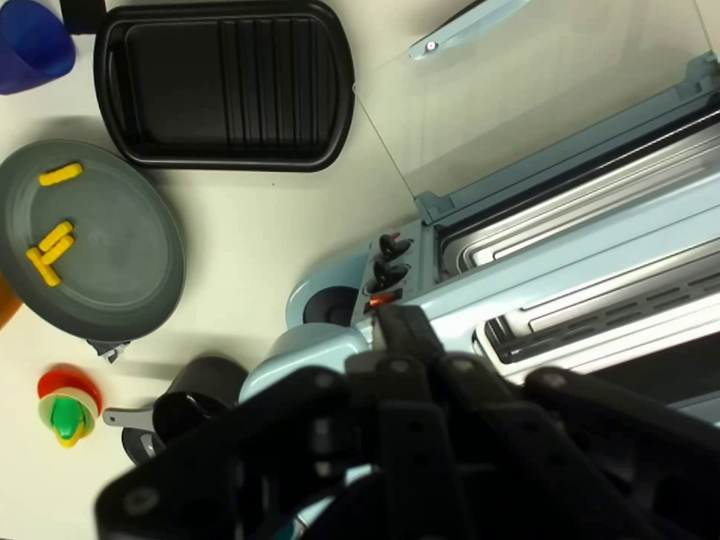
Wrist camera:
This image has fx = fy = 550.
The breadth of the frying pan @ column 121, row 268 is about 250 mm.
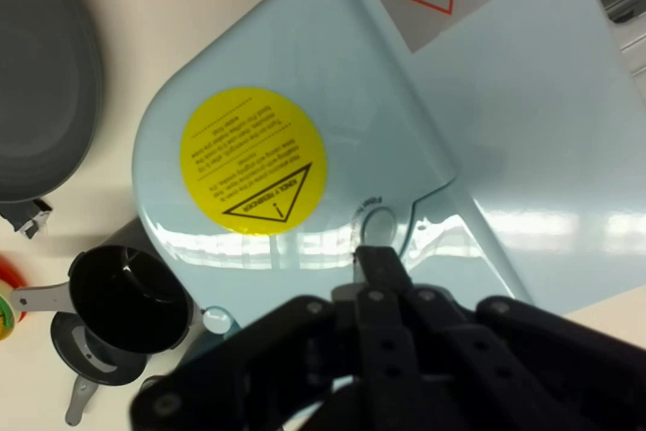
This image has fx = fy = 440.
The breadth of the round yellow label is about 63 mm.
